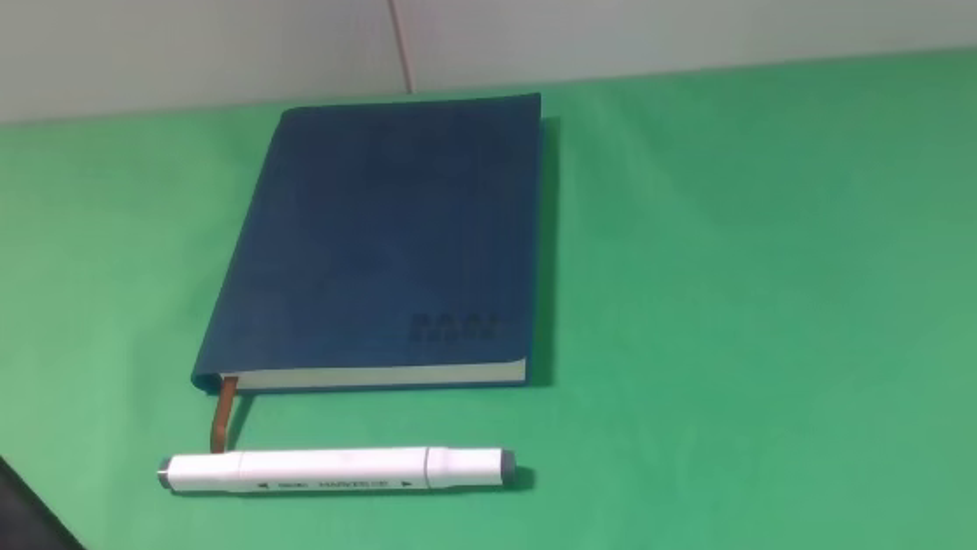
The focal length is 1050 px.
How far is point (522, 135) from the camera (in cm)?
60.0
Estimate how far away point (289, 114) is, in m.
0.64
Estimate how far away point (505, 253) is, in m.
0.53
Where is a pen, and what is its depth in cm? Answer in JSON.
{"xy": [337, 470], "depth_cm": 44.5}
